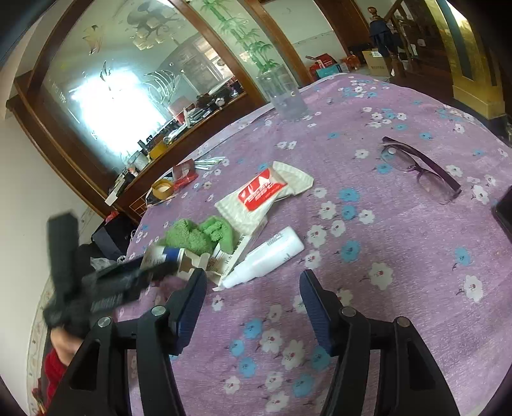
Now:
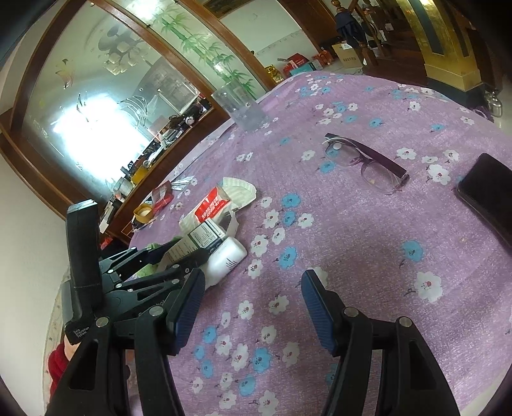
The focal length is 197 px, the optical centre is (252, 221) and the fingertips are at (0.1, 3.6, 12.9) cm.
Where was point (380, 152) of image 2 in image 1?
[437, 164]
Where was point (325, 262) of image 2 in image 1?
[390, 259]
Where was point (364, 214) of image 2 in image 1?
[422, 218]
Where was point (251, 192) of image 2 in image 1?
[303, 181]
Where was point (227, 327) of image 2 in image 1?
[277, 321]
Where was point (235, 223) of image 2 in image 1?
[285, 210]
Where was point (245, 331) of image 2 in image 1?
[301, 326]
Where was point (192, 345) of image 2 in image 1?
[227, 339]
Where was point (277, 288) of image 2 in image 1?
[338, 281]
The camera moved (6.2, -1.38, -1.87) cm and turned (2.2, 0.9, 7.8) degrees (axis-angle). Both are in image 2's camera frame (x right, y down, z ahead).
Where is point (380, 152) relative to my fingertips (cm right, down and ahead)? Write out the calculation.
Match in image 1: (437, 164)
Lens distortion: too large to triangulate
Depth by eye ≈ 18.7 cm
Right of the camera ≈ 15.2 cm
Down from the camera ≈ -8.2 cm
Offset = (right, down, depth) − fingertips = (15.2, -8.2, 18.7) − (0.1, 3.6, 12.9) = (15.1, -11.8, 5.8) cm
Between the fingers? no
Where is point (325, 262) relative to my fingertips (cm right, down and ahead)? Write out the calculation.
Match in image 1: (390, 259)
Lens distortion: too large to triangulate
Depth by eye ≈ 16.5 cm
Right of the camera ≈ 6.6 cm
Down from the camera ≈ 3.7 cm
Offset = (right, down, depth) − fingertips = (6.6, 3.7, 16.5) − (0.1, 3.6, 12.9) = (6.5, 0.1, 3.6) cm
Between the fingers? no
